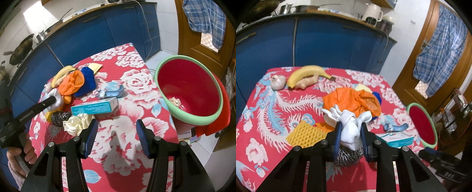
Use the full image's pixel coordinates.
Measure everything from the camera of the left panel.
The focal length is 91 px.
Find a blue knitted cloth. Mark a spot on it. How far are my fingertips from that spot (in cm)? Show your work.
Where the fingertips would meet: at (118, 122), depth ≈ 12.9 cm
Blue knitted cloth: at (87, 81), depth ≈ 23.7 cm
Forward = object depth - fingertip depth = 23.7 - 12.9 = 10.8 cm
Right of the fingertips ≈ -8.2 cm
Down from the fingertips ≈ -8.1 cm
Total distance = √(forward² + right² + down²) = √(10.8² + (-8.2)² + (-8.1)²) = 15.8 cm
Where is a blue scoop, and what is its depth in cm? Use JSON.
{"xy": [119, 92], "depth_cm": 19.4}
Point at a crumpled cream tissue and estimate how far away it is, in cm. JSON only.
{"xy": [76, 122], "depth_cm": 15.8}
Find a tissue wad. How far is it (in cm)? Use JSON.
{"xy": [174, 102], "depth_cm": 38.3}
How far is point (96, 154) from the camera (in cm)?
14.9
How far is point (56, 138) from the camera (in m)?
0.197
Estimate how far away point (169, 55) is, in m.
1.057
